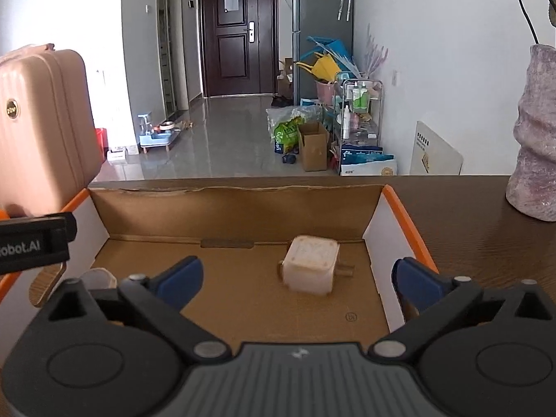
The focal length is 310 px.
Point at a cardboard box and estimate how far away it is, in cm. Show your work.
Pixel: (312, 136)
Edges: (299, 147), (327, 145)
Size in the image = sqrt((327 - 299)**2 + (147 - 145)**2) = 28 px
Actual size ~ 20.2 cm
Distance from the camera = focal length * actual size / size in the image = 310 * 20.2 / 28 = 223.6 cm
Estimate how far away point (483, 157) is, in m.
0.833
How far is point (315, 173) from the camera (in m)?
2.156
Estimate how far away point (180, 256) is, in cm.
30.0
